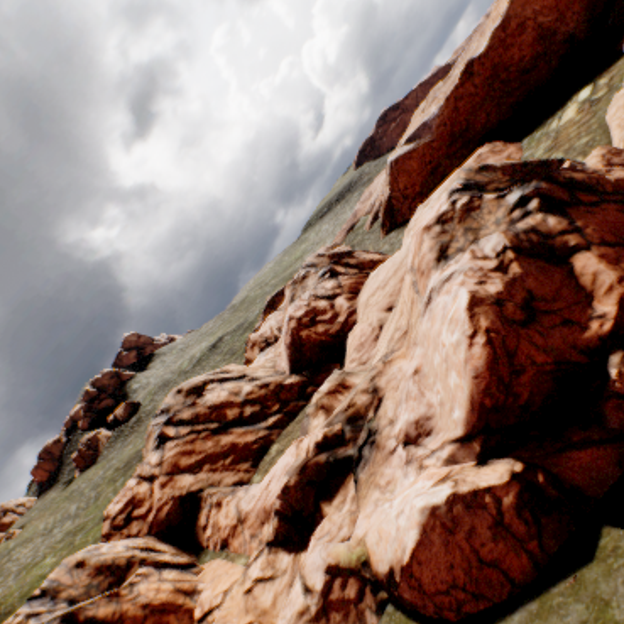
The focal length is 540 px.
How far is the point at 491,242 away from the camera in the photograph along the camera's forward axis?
19.3 m

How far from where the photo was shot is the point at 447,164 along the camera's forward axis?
5387 cm

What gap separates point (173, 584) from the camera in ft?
87.6

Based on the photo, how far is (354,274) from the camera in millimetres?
44266

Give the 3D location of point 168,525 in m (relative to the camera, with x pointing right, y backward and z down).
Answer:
(-8.72, -33.46, 13.21)

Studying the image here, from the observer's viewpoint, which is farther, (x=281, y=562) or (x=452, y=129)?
(x=452, y=129)

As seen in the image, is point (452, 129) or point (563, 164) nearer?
point (563, 164)

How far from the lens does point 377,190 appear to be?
7175cm

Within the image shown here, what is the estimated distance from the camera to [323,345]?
3945cm

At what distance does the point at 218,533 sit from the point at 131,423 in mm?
50219

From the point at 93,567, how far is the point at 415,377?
20.3 m

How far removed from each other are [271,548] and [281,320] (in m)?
33.4

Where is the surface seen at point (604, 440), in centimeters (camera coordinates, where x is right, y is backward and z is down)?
(801, -1393, 351)

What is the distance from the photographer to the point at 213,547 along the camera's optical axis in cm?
3046

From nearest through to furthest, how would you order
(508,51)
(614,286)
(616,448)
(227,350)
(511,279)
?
(616,448)
(614,286)
(511,279)
(508,51)
(227,350)

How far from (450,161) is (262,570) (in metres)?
43.5

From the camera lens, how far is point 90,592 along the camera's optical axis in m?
27.2

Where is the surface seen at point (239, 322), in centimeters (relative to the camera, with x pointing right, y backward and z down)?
(-1031, -8083, 169)

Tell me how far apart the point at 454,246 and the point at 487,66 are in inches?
1433

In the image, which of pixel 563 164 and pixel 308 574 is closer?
pixel 308 574

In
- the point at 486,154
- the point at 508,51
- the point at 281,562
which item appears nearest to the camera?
the point at 281,562

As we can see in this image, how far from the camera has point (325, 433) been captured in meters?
24.4

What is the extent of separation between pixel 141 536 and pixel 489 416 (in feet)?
88.8
